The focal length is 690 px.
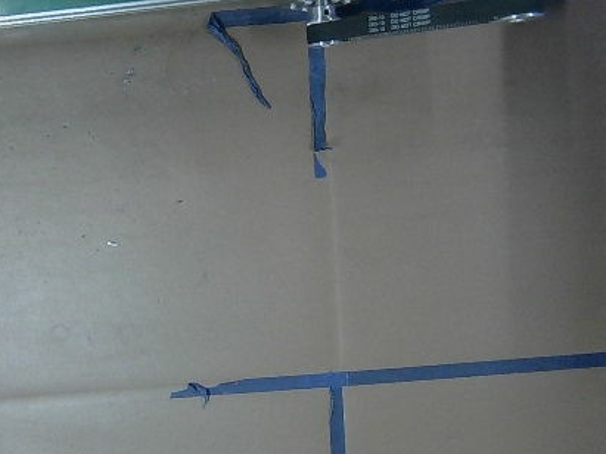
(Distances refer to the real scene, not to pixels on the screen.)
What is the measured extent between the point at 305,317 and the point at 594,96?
231 millimetres

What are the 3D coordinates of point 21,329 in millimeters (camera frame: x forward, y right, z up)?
(453, -191, -69)

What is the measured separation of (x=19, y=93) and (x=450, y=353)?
1.080 ft

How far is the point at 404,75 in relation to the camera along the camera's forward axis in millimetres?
438

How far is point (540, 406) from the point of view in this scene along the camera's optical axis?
478 millimetres

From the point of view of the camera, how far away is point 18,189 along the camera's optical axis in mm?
438

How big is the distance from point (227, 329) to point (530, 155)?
227mm

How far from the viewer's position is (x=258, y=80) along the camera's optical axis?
0.435 metres

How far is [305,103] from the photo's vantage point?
1.438 ft

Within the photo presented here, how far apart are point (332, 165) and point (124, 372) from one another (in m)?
0.199

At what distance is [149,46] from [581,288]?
32.2 cm

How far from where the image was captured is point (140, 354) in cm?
46.0

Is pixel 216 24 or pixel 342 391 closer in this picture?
pixel 216 24

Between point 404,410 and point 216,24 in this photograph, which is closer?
point 216,24

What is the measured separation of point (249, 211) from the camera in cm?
44.8

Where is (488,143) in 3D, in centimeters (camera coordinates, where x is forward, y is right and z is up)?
(44.7, 11.8, 5.3)

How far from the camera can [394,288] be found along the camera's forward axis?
0.460 meters

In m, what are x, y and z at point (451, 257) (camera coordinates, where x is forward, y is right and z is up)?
(0.459, 0.098, -0.020)

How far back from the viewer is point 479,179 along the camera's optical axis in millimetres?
451

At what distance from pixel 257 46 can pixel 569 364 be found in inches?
11.71
